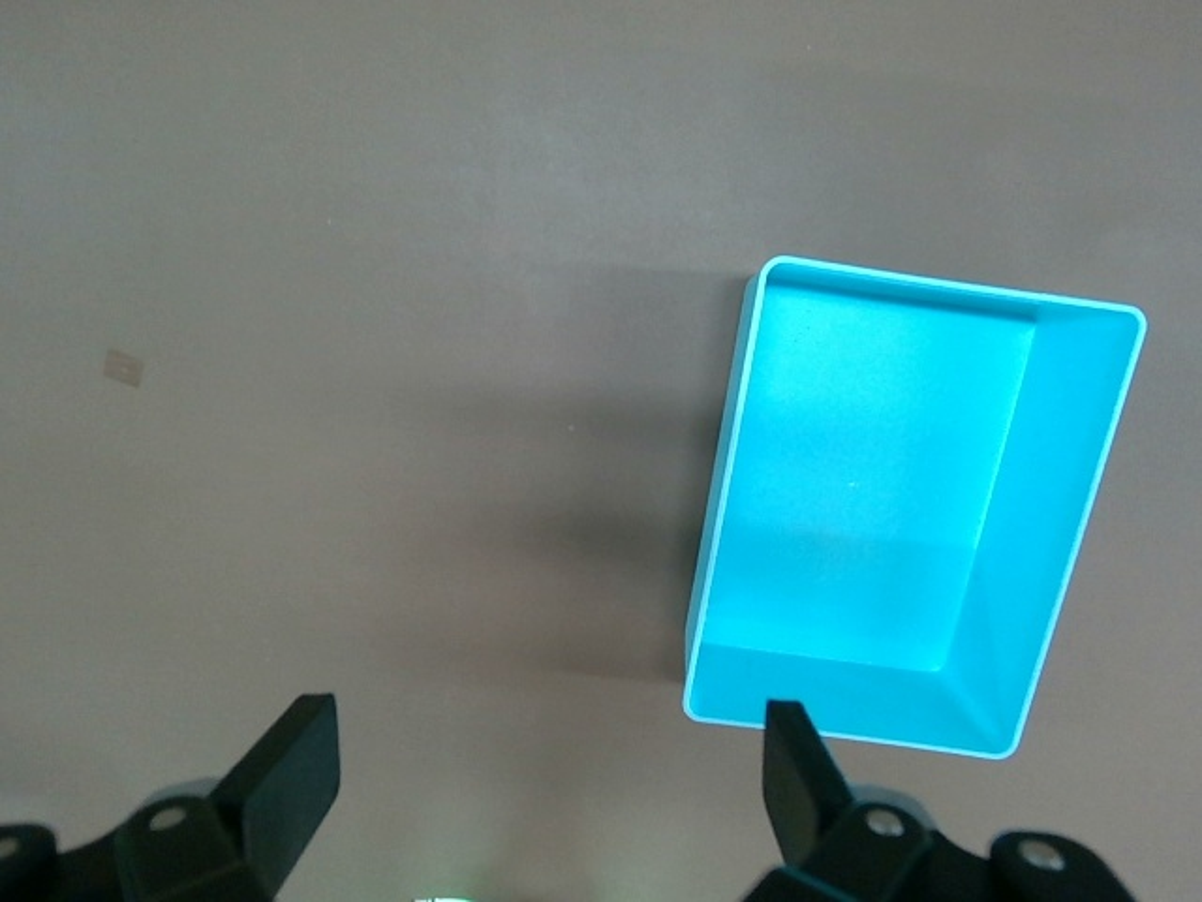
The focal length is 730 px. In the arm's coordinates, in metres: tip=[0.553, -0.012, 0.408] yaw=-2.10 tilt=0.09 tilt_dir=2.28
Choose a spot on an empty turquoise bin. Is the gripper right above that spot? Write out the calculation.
Empty turquoise bin: pixel (1069, 547)
Where the gripper would land: (601, 425)
Error right in the image ~ 0.311 m
Error up in the image ~ -0.067 m
Image right, in the arm's axes = (cos(yaw), sin(yaw)) = (cos(-2.10), sin(-2.10)) = (-0.505, -0.863)
Image up, in the arm's axes = (-sin(yaw), cos(yaw)) = (0.863, -0.505)
Move = error right * image right + error up * image up = 0.311 * (-0.505, -0.863) + (-0.067) * (0.863, -0.505) = (-0.215, -0.235) m
Target = tip + move = (0.553, -0.012) + (-0.215, -0.235) = (0.338, -0.247) m
Distance to move = sqrt((-0.215)**2 + (-0.235)**2) = 0.319 m
Lined up (within 0.02 m)? 0.319 >= 0.02, so no
